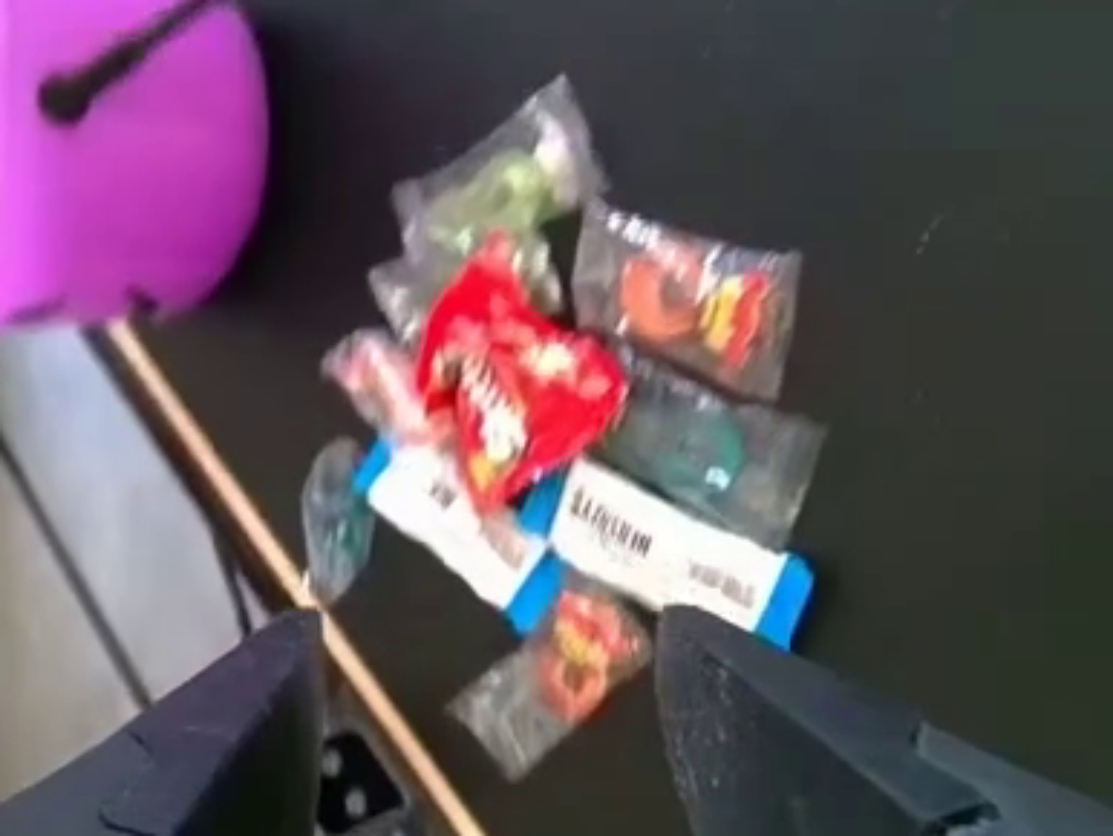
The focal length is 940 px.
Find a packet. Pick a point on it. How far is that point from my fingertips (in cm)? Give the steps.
Where the fingertips would meet: at (508, 643), depth ≈ 10.9 cm
Packet: at (676, 292), depth ≈ 26.9 cm
Forward = object depth - fingertip depth = 26.9 - 10.9 = 16.0 cm
Right of the fingertips ≈ 6.4 cm
Down from the fingertips ≈ -7.4 cm
Distance = √(forward² + right² + down²) = √(16.0² + 6.4² + (-7.4)²) = 18.8 cm
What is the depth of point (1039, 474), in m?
0.213
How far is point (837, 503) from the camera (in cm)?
24.5
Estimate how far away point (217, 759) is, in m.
0.067
